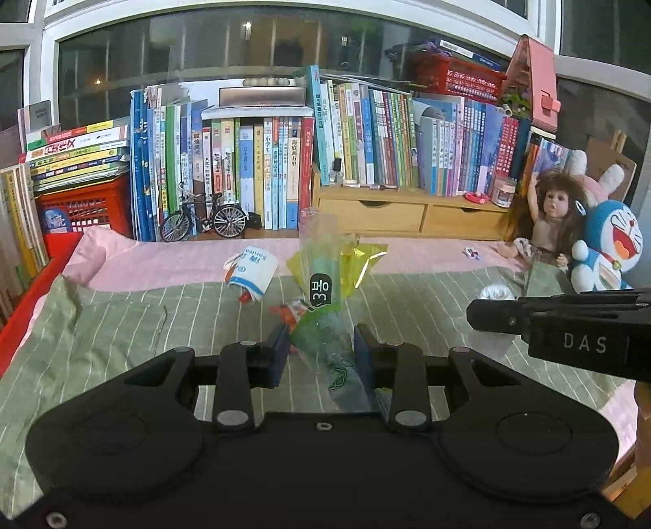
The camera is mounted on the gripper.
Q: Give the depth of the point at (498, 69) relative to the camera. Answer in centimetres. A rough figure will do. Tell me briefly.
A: The camera is separated from the point at (498, 69) by 53 cm.
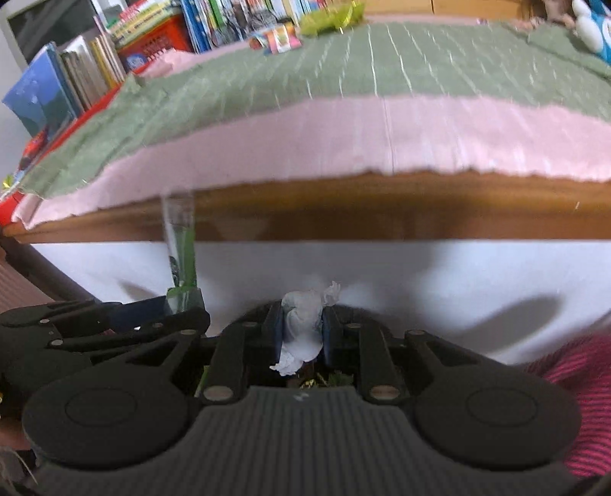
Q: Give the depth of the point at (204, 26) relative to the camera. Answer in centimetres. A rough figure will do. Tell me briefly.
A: The camera is separated from the point at (204, 26) by 52 cm.
